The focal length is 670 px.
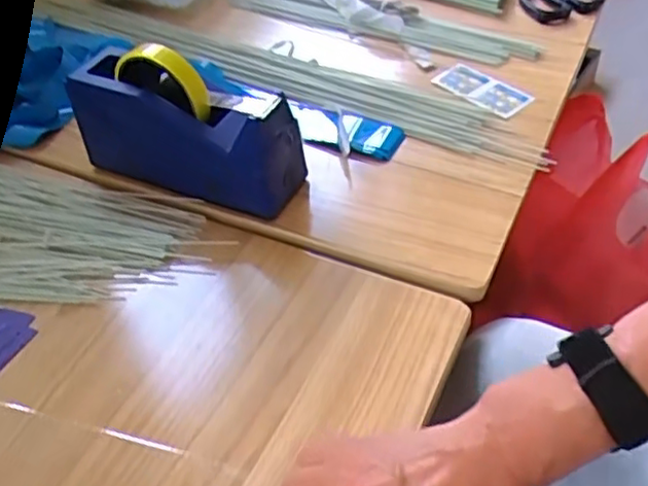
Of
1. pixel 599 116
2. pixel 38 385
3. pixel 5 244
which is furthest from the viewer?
pixel 599 116

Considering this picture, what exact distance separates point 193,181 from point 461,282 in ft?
0.79

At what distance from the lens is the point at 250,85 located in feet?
2.36

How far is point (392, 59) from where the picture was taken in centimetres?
74.7

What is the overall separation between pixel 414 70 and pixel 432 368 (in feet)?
1.25

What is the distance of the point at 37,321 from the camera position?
0.52 m

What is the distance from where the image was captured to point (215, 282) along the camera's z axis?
53.6cm

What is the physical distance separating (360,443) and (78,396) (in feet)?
0.68

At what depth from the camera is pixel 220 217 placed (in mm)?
589

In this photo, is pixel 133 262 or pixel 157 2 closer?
pixel 133 262

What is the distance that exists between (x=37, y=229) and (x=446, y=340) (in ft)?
1.19

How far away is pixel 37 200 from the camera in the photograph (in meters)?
0.61

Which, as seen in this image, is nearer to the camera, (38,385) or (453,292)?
(38,385)

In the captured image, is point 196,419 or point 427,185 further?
point 427,185

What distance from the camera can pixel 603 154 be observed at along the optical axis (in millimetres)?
899

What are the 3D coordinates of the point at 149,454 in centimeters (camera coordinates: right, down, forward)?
(-10.9, 13.3, 42.3)

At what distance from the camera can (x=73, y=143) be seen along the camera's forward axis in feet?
2.18

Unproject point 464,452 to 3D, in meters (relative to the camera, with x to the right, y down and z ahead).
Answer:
(0.069, 0.102, 0.329)

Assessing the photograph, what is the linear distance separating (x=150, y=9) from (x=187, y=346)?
0.52 metres

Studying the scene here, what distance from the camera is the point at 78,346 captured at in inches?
19.64

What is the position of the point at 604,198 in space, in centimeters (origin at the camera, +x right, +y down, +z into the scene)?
(33.6, -5.4, 80.7)

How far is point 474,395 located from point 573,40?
45.5 centimetres

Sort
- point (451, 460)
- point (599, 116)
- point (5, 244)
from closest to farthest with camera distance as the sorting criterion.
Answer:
point (451, 460)
point (5, 244)
point (599, 116)
